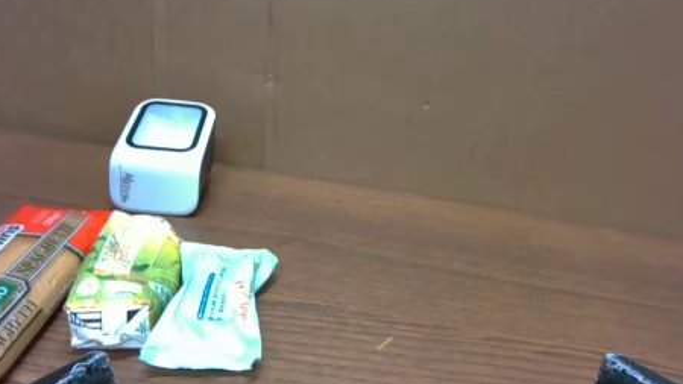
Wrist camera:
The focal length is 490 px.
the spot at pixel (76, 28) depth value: 0.62m
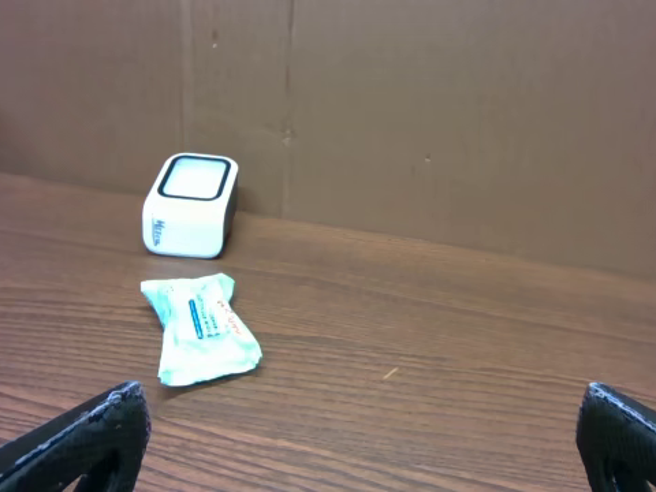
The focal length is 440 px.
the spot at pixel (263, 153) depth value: 0.63m
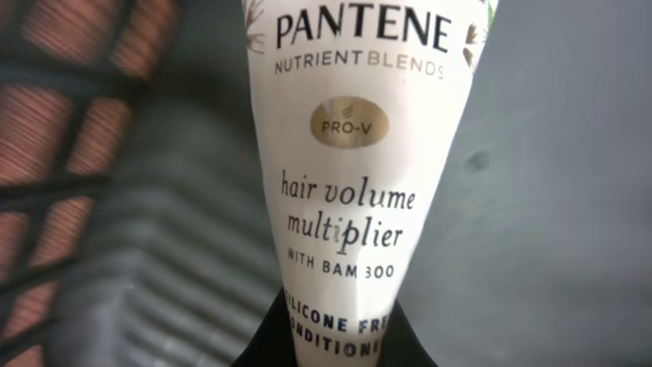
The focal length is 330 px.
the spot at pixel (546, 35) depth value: 0.12m
